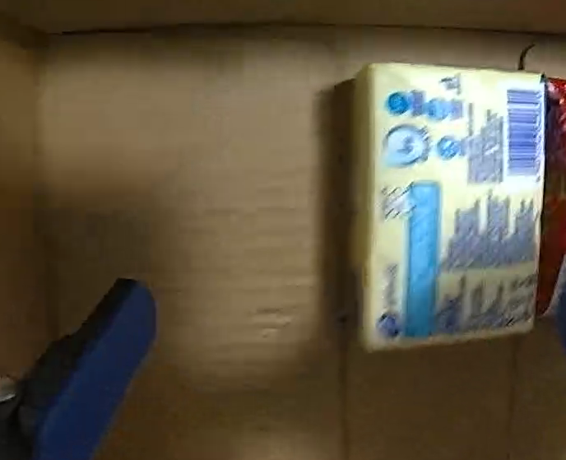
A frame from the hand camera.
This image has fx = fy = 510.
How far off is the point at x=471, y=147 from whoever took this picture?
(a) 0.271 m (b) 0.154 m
b
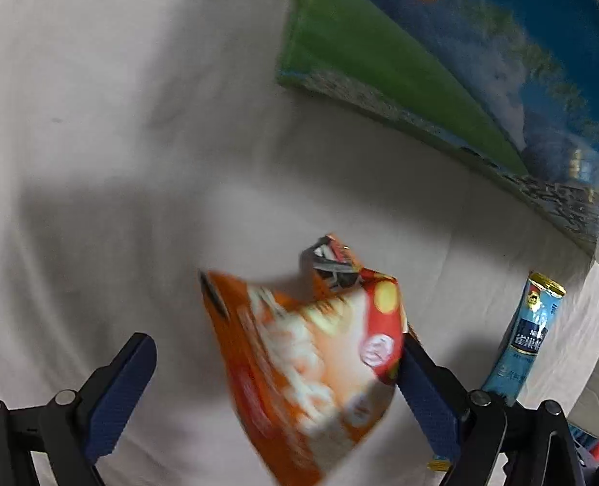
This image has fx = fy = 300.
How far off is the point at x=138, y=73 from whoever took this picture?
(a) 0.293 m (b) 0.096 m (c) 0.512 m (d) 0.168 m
b
